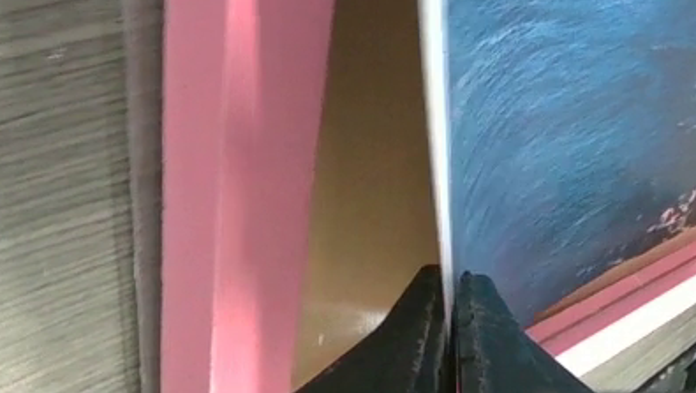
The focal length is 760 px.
Prompt: how much behind point (480, 353) is point (312, 194)
Response: Roughly 72 millimetres.

Prompt: Please tell me the depth of point (314, 270) as seen from the camera.
Response: Somewhere near 178 millimetres.

Prompt: How much distance separates the camera from point (399, 173)?
Response: About 186 millimetres from the camera.

Prompt: Tell me how far it is between point (325, 238) and point (562, 286).
Response: approx 136 millimetres

Prompt: How far are point (312, 194) and point (399, 173) from each other?
Response: Looks like 28 millimetres.

